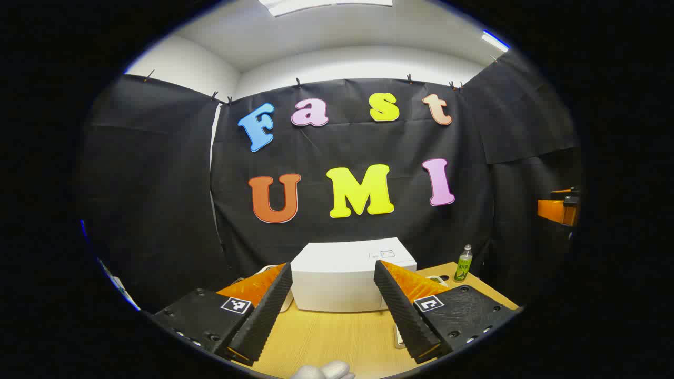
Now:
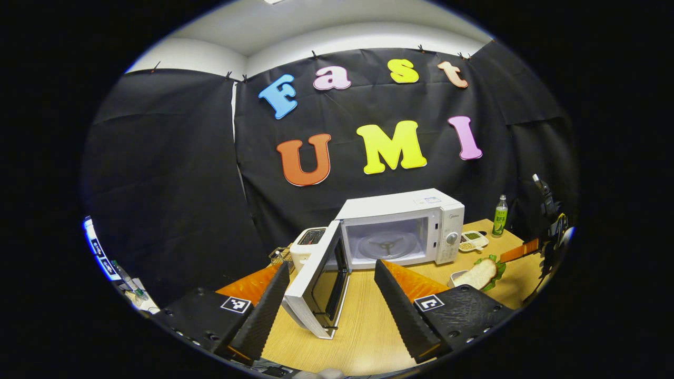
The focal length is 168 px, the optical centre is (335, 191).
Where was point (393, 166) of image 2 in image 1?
[359, 211]
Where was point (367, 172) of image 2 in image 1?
[332, 216]
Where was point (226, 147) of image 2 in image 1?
[202, 173]
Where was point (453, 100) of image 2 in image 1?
[432, 140]
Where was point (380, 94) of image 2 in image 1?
[356, 133]
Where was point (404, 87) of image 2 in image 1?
[382, 126]
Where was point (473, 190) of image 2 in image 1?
[443, 233]
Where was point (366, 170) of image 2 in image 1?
[332, 214]
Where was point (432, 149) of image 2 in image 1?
[401, 194]
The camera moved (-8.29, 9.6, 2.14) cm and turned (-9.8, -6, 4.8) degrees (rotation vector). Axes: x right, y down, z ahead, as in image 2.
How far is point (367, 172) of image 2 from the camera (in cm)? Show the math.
Same point in image 1: (332, 216)
Lens distortion: small
Without the rotation = (332, 216) rotated by (9.8, 6, -4.8) degrees = (350, 187)
Disparity in x = 350 − 367 = -17 px
Pixels from centre = 350 − 335 = 15 px
Depth = (focal length × move right − pixels from centre × move ahead) / disparity = (168 × (-8.29) − 15 × 2.14) / (-17) = (-1392.72 − 32.1) / (-17) = -1424.82 / (-17) = 83.8 cm
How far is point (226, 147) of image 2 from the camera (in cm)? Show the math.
Same point in image 1: (202, 173)
Lens distortion: too large to triangulate
Depth ≈ 76.4 cm
